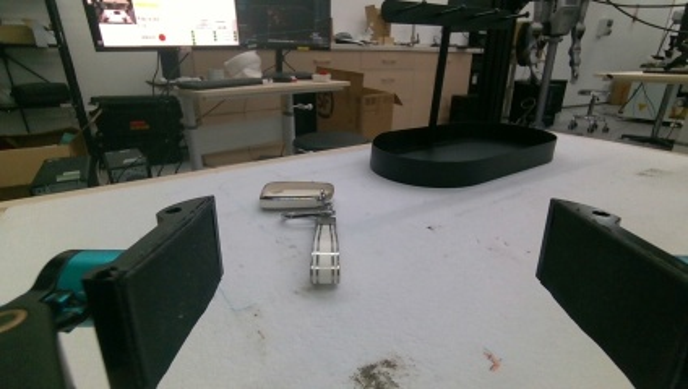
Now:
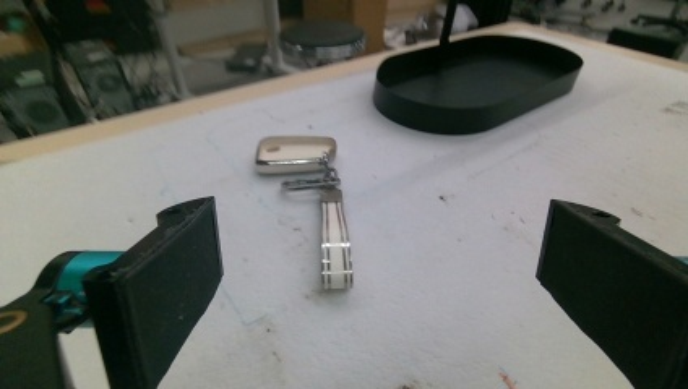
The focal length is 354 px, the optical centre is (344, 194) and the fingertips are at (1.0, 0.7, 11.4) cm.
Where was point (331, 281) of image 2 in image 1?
[319, 275]
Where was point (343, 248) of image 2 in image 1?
[332, 256]
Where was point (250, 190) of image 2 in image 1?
[253, 220]
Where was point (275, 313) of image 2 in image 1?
[263, 303]
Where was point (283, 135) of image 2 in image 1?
[287, 181]
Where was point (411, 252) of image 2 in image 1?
[398, 263]
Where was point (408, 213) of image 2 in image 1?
[397, 237]
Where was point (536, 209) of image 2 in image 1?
[519, 236]
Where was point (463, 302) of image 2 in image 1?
[447, 299]
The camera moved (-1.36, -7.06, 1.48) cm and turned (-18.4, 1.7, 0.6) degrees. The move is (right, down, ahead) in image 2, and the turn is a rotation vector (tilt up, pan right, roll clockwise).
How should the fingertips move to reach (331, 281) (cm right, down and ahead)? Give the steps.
In image 1: (319, 275)
Lens distortion: small
Without the rotation = (319, 275) rotated by (18.4, -1.7, -0.6) degrees = (309, 160)
Disparity in y = 160 − 281 = -121 px
Pixels from centre = 160 − 194 = -34 px
Depth = (focal length × move down − pixels from centre × move ahead) ÷ disparity = (354 × (-7.06) − (-34) × 1.48) ÷ (-121) = (-2499.24 − (-50.32)) ÷ (-121) = -2448.92 ÷ (-121) = 20.2 cm
Right of the camera = (x − centre x) × depth ÷ focal length = (331 − 344) × 20.2 ÷ 354 = -0.7 cm
Down from the camera = (y − centre y) × depth ÷ focal length = (281 − 194) × 20.2 ÷ 354 = 5.0 cm
From the fingertips = (right, down, depth) − fingertips = (-0.7, 5.0, 20.2) − (1.0, 0.7, 11.4) = (-1.7, 4.3, 8.8) cm
Between the fingers? no
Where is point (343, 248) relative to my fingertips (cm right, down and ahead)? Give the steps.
In image 1: (332, 256)
Lens distortion: small
Without the rotation = (332, 256) rotated by (18.4, -1.7, -0.6) degrees = (322, 141)
Disparity in y = 141 − 248 = -107 px
Pixels from centre = 141 − 194 = -53 px
Depth = (focal length × move down − pixels from centre × move ahead) ÷ disparity = (354 × (-7.06) − (-53) × 1.48) ÷ (-107) = (-2499.24 − (-78.44)) ÷ (-107) = -2420.8 ÷ (-107) = 22.6 cm
Right of the camera = (x − centre x) × depth ÷ focal length = (343 − 344) × 22.6 ÷ 354 = -0.1 cm
Down from the camera = (y − centre y) × depth ÷ focal length = (248 − 194) × 22.6 ÷ 354 = 3.4 cm
From the fingertips = (right, down, depth) − fingertips = (-0.1, 3.4, 22.6) − (1.0, 0.7, 11.4) = (-1.1, 2.7, 11.2) cm
Between the fingers? no
